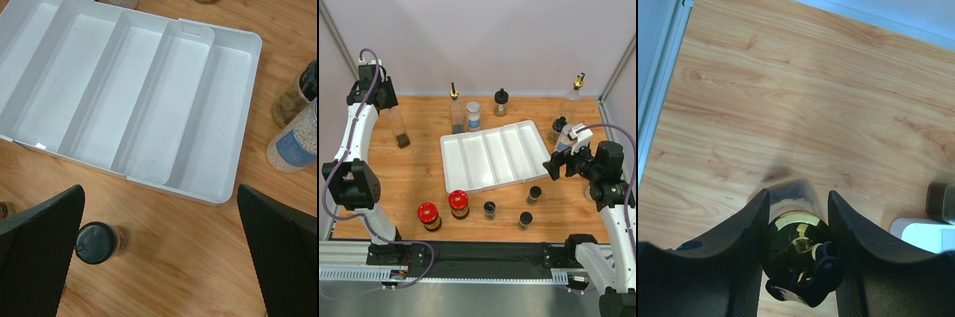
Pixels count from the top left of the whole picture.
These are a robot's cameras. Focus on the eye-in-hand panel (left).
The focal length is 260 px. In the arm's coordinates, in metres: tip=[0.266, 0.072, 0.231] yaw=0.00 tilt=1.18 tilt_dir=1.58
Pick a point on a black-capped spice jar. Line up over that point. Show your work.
Black-capped spice jar: at (94, 242)
Where the gripper would land: (165, 221)
Error right in the image ≈ -0.068 m
Error up in the image ≈ -0.028 m
Image right, in the arm's axes = (cos(yaw), sin(yaw)) = (cos(0.00), sin(0.00)) = (1.000, 0.000)
Image up, in the arm's axes = (-sin(yaw), cos(yaw)) = (0.000, 1.000)
Move = error right * image right + error up * image up = -0.068 * (1.000, 0.000) + (-0.028) * (0.000, 1.000) = (-0.068, -0.028) m
Target = tip + move = (0.266, 0.072) + (-0.068, -0.028) = (0.198, 0.044) m
Length of the move = sqrt((-0.068)^2 + (-0.028)^2) = 0.074 m
Already lined up (within 0.02 m)? 0.074 >= 0.02, so no
